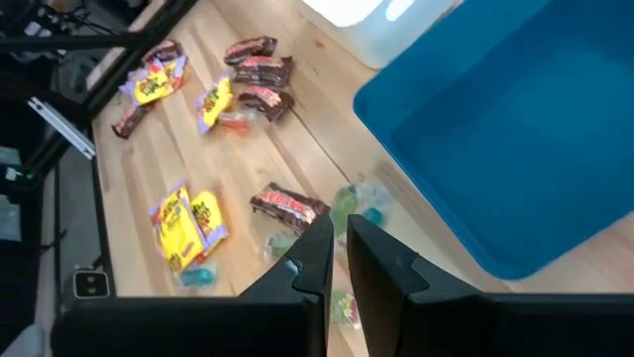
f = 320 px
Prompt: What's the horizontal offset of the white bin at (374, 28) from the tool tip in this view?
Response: right: 4.4 cm

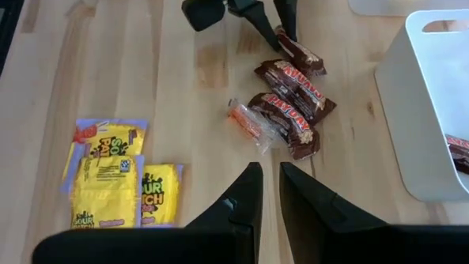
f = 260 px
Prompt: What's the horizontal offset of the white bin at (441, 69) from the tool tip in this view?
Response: right: 23.7 cm

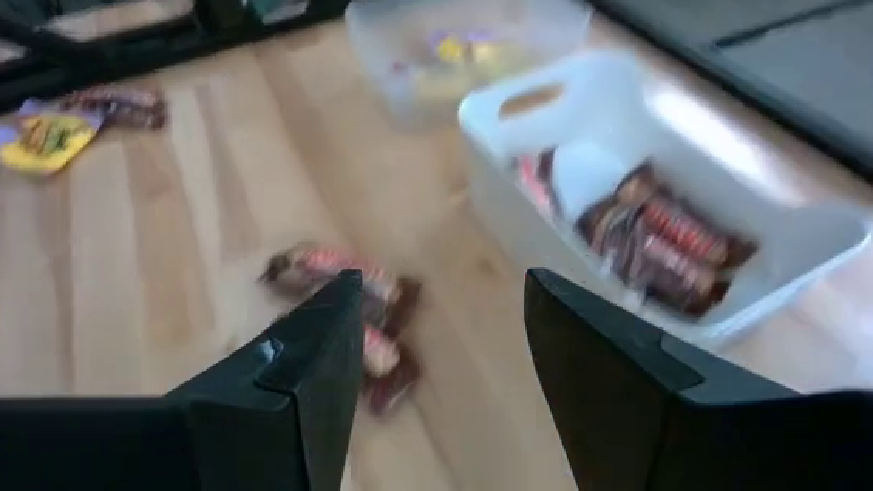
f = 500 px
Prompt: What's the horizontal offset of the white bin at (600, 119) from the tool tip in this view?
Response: right: 13.3 cm

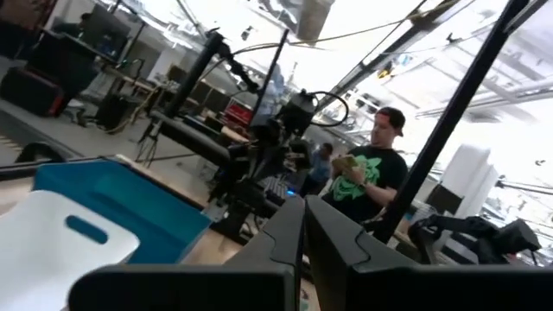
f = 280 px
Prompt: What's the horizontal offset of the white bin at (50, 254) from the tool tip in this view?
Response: left: 28.8 cm

